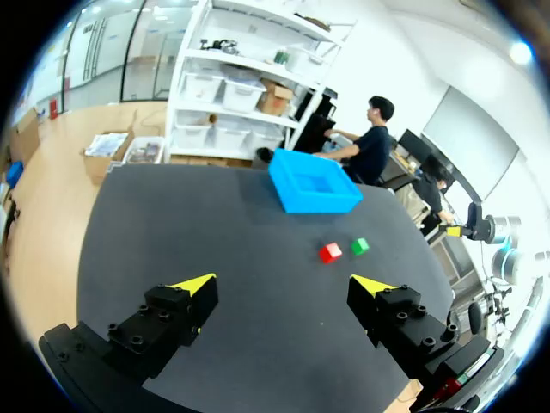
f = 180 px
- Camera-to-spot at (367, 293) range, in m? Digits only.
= 0.08
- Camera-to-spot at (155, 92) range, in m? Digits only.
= 1.95
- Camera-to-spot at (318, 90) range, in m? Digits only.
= 1.26
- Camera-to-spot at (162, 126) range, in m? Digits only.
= 1.62
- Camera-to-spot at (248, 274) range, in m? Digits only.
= 0.27
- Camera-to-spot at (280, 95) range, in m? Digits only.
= 1.19
